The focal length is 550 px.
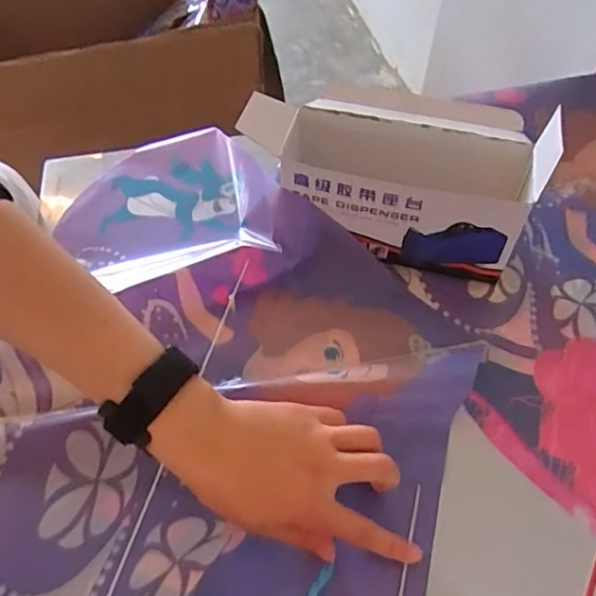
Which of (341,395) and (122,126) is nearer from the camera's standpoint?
(341,395)

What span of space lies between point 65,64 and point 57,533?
88.2 centimetres

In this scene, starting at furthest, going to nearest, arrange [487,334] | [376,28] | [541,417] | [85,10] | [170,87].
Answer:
[376,28]
[85,10]
[170,87]
[487,334]
[541,417]

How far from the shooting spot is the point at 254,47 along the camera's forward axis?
1060 millimetres

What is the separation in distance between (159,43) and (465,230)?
2.465 ft

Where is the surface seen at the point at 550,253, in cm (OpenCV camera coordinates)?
(24.5, -4.4, 53.3)

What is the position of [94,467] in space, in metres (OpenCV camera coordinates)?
(-0.150, 0.125, 0.402)

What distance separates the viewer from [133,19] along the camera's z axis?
143.4cm

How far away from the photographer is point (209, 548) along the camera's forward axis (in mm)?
368

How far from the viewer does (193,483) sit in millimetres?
331

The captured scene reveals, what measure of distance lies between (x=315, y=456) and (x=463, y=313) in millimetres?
224

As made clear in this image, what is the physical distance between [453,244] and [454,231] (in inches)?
0.65

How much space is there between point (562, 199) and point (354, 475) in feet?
1.290

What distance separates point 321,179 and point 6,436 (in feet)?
1.039

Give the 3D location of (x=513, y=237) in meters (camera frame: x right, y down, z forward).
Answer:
(0.180, -0.050, 0.457)

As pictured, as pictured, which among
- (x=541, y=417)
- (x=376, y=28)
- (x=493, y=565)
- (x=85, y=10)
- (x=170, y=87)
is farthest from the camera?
(x=376, y=28)

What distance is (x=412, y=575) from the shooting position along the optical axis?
0.353m

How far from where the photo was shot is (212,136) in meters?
0.643

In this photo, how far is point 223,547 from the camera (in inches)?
14.51

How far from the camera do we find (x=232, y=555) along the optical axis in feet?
1.198

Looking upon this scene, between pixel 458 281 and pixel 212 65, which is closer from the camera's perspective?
pixel 458 281

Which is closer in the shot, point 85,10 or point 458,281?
point 458,281

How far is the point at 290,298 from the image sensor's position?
0.500 metres
